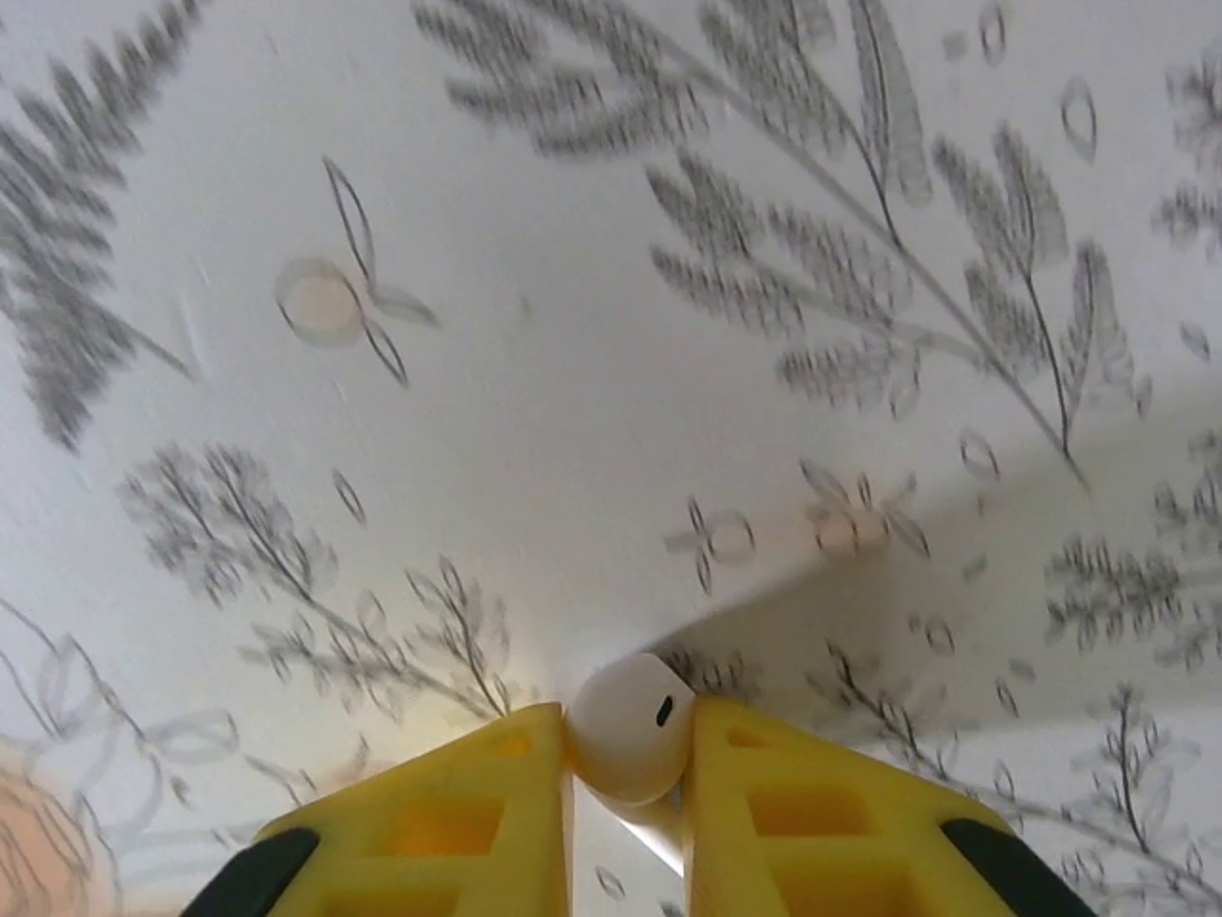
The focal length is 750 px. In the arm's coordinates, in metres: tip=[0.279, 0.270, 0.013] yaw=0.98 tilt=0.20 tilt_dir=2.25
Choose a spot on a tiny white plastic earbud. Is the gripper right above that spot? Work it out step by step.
Tiny white plastic earbud: pixel (631, 726)
Where the gripper would land: (626, 742)
Gap right in the image ≈ 0.001 m
Gap up in the image ≈ 0.006 m
Image right, in the arm's axes = (cos(yaw), sin(yaw)) = (cos(0.98), sin(0.98)) = (0.557, 0.830)
Image up, in the arm's axes = (-sin(yaw), cos(yaw)) = (-0.830, 0.557)
Move = gap right × image right + gap up × image up = 0.001 × (0.557, 0.830) + 0.006 × (-0.830, 0.557) = (-0.004, 0.004) m
Goal = tip + move = (0.279, 0.270) + (-0.004, 0.004) = (0.275, 0.274) m
Distance to move = √((-0.004)² + 0.004²) = 0.006 m
Lined up (within 0.02 m)? 0.006 < 0.02, so yes
